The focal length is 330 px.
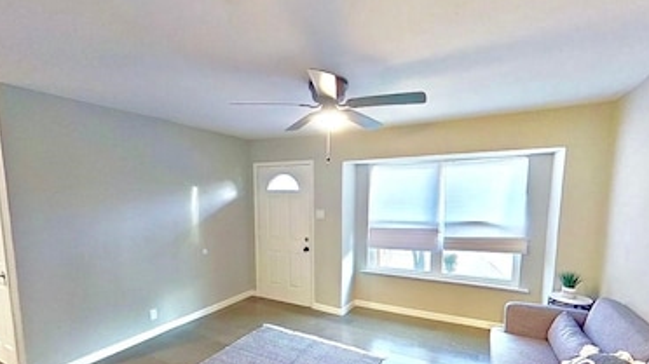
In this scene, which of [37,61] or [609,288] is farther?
[609,288]

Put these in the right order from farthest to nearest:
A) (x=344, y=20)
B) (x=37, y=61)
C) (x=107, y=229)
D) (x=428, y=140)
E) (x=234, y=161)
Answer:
(x=234, y=161) → (x=428, y=140) → (x=107, y=229) → (x=37, y=61) → (x=344, y=20)

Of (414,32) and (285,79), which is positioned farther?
(285,79)

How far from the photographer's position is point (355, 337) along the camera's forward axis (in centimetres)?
350

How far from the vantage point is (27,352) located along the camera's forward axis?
252 cm

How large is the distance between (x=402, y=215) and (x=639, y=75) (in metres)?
2.52

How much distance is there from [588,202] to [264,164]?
3806mm

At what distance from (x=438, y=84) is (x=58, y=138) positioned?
3150mm

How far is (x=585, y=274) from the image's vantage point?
3120 millimetres

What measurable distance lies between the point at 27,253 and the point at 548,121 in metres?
4.71

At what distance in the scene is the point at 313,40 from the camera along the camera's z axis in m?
1.95

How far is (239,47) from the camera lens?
6.62 ft

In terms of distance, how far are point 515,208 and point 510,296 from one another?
1.01m

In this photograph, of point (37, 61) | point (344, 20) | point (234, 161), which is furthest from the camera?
point (234, 161)

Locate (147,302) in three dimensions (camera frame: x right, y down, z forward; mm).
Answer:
(-1926, 1336, 3459)

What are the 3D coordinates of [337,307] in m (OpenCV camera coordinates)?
(0.17, 1.71, 4.25)

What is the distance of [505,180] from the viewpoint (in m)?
3.81

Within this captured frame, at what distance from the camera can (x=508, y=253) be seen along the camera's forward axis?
3.74 meters

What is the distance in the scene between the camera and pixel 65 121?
9.75 ft

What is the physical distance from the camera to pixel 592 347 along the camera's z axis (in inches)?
79.2

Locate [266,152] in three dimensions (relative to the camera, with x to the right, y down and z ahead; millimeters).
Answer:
(-846, -359, 4904)

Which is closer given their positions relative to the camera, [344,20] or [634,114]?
[344,20]

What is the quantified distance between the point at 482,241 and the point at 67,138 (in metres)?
4.30
